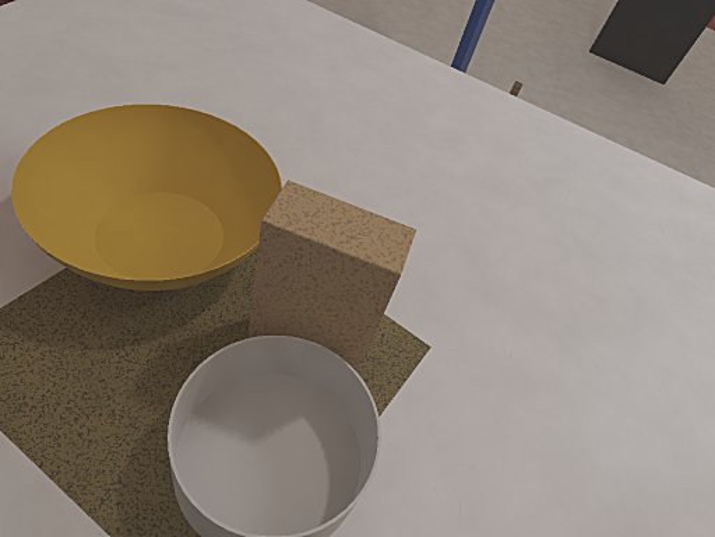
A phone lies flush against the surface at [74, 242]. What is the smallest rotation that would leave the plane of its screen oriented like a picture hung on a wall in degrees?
45
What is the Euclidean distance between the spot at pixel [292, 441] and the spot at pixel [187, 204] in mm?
304
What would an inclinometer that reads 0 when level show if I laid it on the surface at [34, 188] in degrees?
61
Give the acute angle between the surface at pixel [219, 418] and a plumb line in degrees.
90
